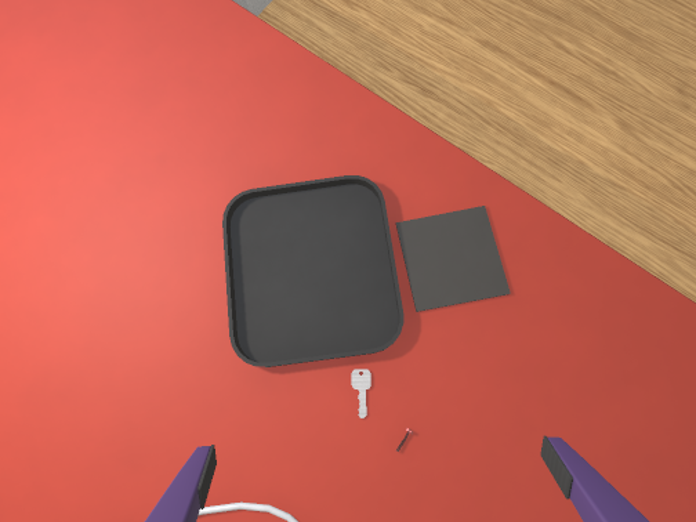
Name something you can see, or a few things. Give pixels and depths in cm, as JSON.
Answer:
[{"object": "tray", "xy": [310, 272], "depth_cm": 46.9}, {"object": "key", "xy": [362, 387], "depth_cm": 44.2}, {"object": "tile", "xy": [452, 258], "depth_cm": 46.7}]

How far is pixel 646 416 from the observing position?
0.432 meters

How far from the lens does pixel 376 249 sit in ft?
1.551

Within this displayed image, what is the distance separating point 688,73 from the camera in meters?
1.268

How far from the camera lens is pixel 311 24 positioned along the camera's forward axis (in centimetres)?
134.7

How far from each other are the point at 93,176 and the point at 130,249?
0.339ft

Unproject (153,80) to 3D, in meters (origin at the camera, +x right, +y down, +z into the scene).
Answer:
(-0.235, -0.219, 0.532)

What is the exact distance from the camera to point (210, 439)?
0.438m

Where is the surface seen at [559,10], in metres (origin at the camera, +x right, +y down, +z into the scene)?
(0.624, -0.741, 1.329)

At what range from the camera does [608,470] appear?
1.387 feet

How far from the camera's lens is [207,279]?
474mm

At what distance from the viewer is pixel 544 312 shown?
456mm

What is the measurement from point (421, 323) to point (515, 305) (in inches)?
3.74

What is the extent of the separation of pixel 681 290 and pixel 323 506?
1106 millimetres
